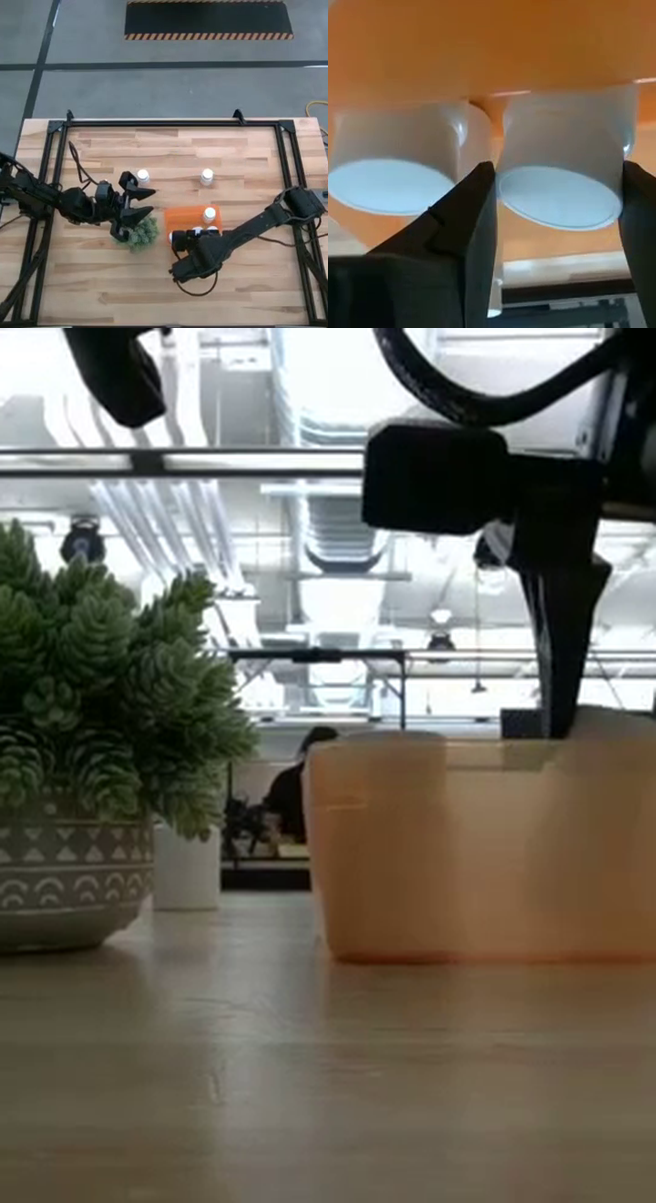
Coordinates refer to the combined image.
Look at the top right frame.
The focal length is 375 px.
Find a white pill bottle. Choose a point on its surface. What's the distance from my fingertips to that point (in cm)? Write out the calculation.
Where the fingertips would meet: at (564, 184), depth ≈ 10.9 cm
White pill bottle: at (564, 155), depth ≈ 9.3 cm
Forward = object depth - fingertip depth = 9.3 - 10.9 = -1.6 cm
Right of the fingertips ≈ -0.2 cm
Down from the fingertips ≈ -1.0 cm
Straight-line distance = √(forward² + right² + down²) = √((-1.6)² + (-0.2)² + (-1.0)²) = 1.9 cm
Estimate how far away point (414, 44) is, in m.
0.10
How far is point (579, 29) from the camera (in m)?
0.10
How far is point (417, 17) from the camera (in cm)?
10.7
